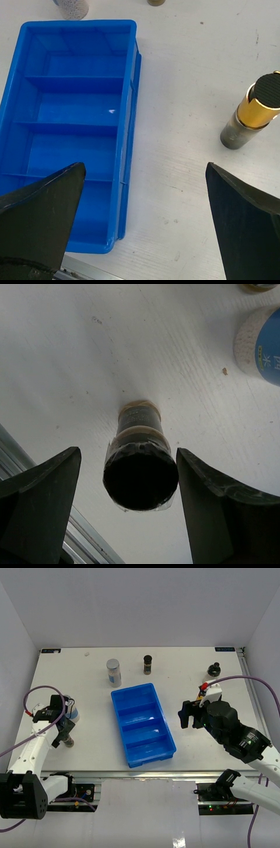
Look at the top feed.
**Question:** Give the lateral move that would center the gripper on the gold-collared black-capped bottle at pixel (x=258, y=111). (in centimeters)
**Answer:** My estimate is 11.3 centimeters right.

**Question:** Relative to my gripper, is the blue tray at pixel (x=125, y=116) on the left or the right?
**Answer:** My answer: left.

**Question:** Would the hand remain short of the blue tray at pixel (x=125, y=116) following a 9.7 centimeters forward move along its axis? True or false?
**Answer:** true

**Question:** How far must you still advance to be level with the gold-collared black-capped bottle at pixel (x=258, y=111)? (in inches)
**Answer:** About 3.6 inches.

